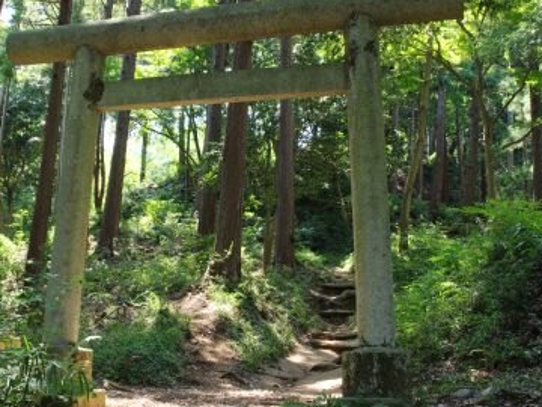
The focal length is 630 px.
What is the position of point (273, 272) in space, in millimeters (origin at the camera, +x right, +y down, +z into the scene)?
(41, 1744, 16043)

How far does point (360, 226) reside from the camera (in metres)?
5.55

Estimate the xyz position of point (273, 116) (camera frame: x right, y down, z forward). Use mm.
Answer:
(37, -2273, 16714)

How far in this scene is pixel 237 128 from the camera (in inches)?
517

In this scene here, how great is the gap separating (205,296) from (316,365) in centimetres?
261

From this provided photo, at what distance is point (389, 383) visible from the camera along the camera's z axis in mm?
5210

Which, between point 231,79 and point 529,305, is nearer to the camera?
point 231,79

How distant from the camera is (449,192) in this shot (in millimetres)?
31542

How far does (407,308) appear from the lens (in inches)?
368

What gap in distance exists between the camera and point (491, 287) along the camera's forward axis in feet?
27.3

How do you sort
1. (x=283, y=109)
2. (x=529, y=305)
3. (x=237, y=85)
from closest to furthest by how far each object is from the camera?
1. (x=237, y=85)
2. (x=529, y=305)
3. (x=283, y=109)

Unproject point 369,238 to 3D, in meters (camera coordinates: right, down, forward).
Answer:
(0.84, 0.31, 5.50)

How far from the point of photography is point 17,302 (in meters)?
6.08

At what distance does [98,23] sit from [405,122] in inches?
1136

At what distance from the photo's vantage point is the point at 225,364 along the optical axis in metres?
10.3

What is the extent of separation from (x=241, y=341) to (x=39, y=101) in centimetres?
1822

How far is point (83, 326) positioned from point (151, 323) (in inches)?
53.6

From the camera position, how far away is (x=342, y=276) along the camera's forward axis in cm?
1860

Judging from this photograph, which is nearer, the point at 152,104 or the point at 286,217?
the point at 152,104

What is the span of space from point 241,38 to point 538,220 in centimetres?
512

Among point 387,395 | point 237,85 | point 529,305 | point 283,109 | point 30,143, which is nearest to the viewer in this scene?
point 387,395

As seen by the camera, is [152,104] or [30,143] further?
[30,143]

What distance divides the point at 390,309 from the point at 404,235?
12.6 metres
